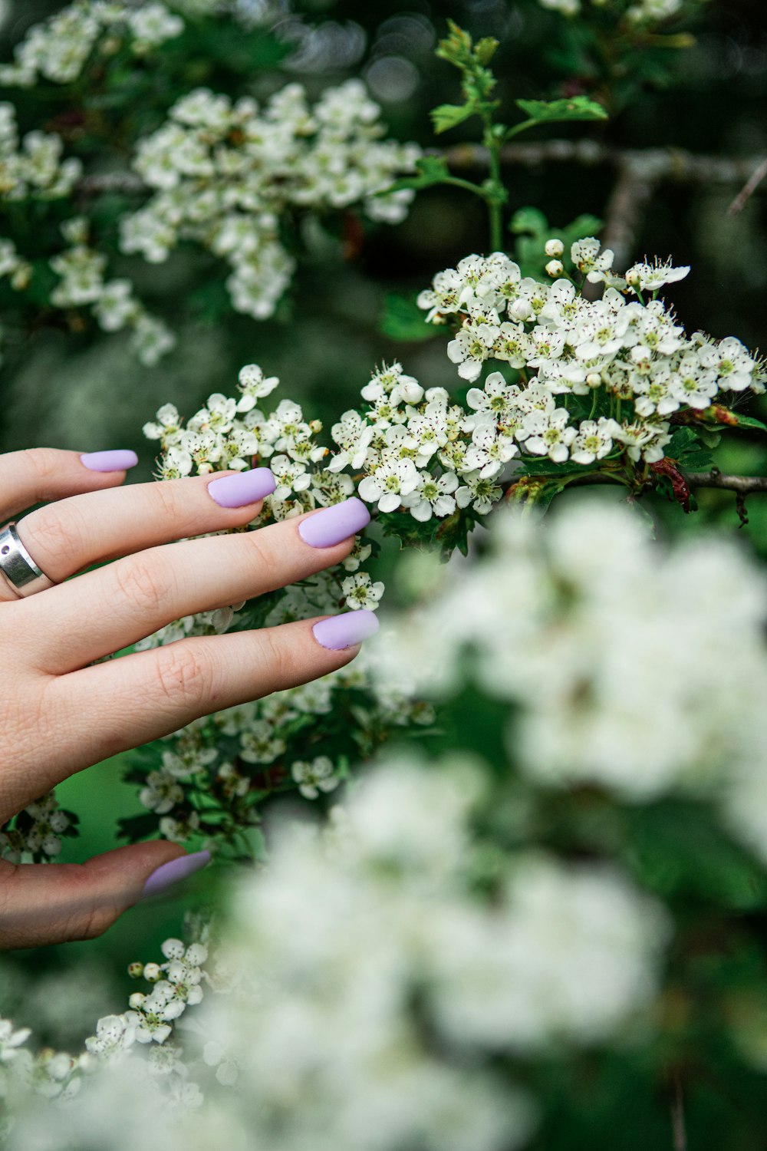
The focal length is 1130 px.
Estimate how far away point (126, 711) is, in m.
0.24
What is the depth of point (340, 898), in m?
0.15
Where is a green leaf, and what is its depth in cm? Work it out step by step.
Pixel: (560, 110)
Edges: (518, 107), (603, 108)
Apparent size = √((603 - 518)² + (108 - 107)²) = 85 px
Real size ≈ 2.1 cm
Distance from the camera = focal length · real size / apparent size = 1130 · 2.1 / 85 = 27.9 cm
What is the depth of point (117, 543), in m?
0.26
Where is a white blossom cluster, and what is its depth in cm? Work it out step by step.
Pixel: (261, 179)
Edges: (123, 222), (415, 146)
Apparent size = √((415 - 123)² + (222 - 146)²) = 302 px
Real size ≈ 10.0 cm
Distance from the camera = focal length · real size / apparent size = 1130 · 10.0 / 302 = 37.4 cm
